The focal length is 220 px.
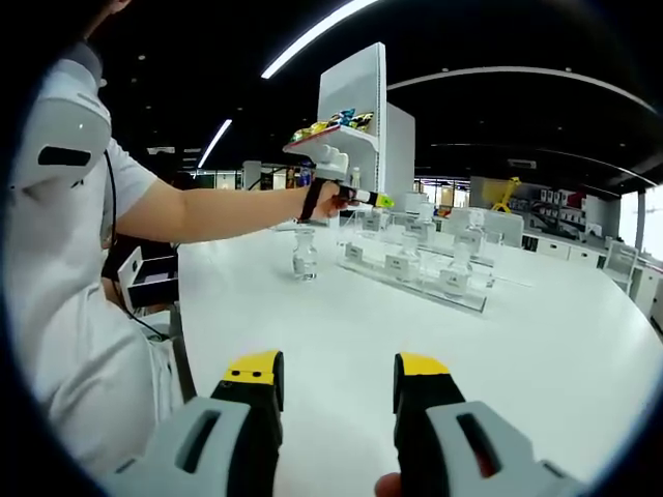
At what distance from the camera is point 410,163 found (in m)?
3.364

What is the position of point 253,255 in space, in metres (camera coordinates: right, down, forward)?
(-0.234, 0.014, 0.550)

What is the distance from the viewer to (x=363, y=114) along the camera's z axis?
3.865 ft

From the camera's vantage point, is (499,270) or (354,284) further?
(499,270)

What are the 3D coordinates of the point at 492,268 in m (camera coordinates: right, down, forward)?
(0.243, 0.030, 0.290)

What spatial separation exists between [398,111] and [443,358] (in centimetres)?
378.4

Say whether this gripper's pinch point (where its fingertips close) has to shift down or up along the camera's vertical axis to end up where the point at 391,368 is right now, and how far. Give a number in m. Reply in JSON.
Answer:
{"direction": "down", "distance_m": 0.060}

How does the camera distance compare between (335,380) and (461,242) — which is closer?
(335,380)

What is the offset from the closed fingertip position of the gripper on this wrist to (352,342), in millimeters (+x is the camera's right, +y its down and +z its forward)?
(2, 48, 102)

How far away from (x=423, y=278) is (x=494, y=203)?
8.183 ft

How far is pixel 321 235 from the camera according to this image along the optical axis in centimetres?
87.5

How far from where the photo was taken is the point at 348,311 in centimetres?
29.9

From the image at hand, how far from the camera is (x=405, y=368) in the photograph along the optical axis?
8.6 cm

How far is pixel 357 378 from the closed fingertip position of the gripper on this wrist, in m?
0.076

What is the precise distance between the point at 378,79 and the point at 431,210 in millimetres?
1232

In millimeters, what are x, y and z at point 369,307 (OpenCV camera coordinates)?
(41, 84, 312)

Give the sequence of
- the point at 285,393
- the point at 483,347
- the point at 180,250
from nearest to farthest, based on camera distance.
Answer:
the point at 285,393, the point at 483,347, the point at 180,250

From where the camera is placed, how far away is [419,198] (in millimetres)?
2649

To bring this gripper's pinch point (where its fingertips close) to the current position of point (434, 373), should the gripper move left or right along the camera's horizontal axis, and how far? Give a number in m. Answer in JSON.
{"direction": "right", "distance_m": 0.030}

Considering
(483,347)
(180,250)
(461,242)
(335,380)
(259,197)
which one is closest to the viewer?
(335,380)

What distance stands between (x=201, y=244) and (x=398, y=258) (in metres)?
0.638

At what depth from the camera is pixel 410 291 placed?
0.370 m

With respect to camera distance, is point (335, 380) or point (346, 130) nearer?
point (335, 380)

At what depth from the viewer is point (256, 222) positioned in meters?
0.400

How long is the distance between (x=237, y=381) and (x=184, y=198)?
372mm

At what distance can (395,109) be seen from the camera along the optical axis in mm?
2950

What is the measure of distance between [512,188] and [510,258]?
199.8 cm
